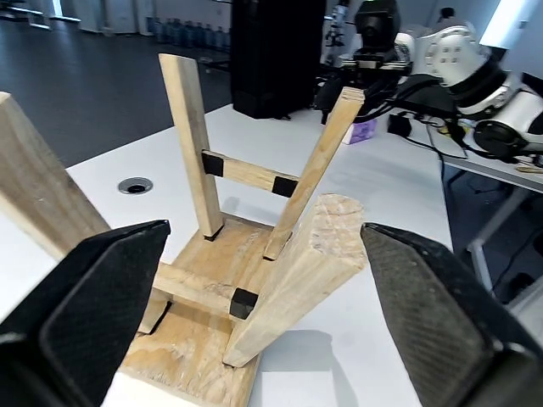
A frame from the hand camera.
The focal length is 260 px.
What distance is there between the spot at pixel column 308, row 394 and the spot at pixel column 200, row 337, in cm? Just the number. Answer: 11.9
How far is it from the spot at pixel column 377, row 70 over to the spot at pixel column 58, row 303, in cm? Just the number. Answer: 38.1
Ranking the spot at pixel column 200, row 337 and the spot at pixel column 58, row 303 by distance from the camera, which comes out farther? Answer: spot at pixel column 200, row 337
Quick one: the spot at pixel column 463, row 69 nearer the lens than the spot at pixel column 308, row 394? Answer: no
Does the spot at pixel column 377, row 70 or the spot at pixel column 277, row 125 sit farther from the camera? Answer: spot at pixel column 277, row 125
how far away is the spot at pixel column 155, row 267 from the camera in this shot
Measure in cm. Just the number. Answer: 9.3
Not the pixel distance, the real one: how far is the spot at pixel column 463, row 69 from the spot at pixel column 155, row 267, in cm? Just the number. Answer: 42.9
